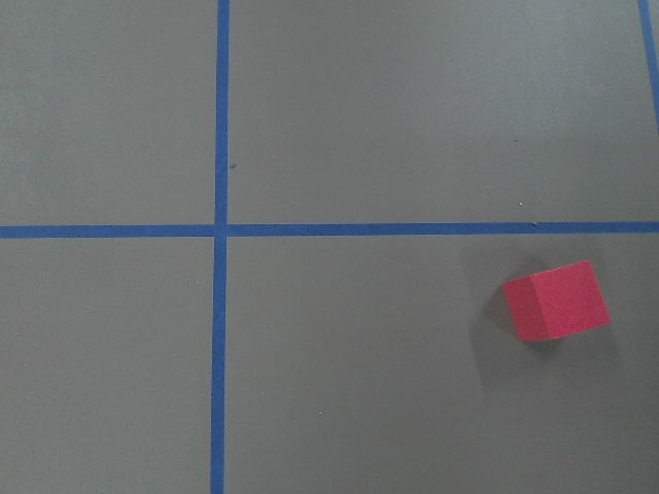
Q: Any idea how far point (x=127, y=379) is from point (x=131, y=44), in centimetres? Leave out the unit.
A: 28.3
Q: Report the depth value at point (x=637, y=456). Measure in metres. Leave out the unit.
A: 0.388
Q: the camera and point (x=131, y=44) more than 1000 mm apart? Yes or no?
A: No.
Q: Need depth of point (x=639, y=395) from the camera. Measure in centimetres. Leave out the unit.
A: 39.6
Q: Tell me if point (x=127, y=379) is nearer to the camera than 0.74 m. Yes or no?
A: Yes.
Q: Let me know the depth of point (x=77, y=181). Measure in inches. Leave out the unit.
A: 15.4
